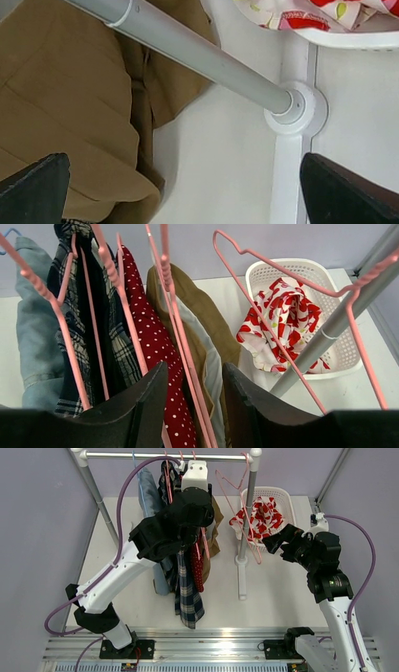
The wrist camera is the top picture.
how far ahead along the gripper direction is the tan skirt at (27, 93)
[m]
0.130 m
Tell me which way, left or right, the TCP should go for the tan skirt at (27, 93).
left
